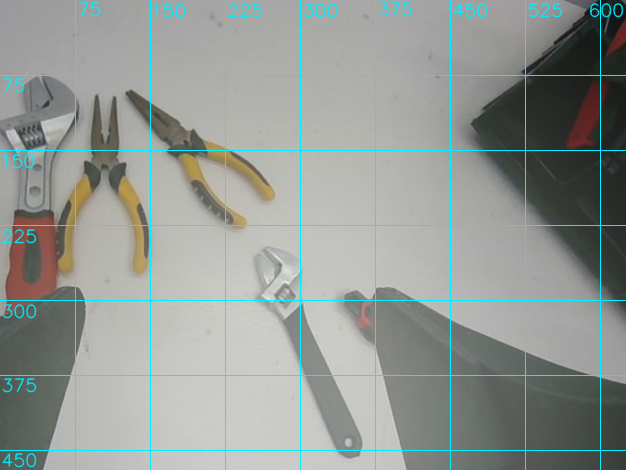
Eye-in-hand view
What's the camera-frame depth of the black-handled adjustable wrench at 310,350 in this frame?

41.0 cm, roughly.

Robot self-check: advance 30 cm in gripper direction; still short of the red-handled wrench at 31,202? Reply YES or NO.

NO

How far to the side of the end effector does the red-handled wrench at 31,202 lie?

Maybe 16.5 cm to the left.

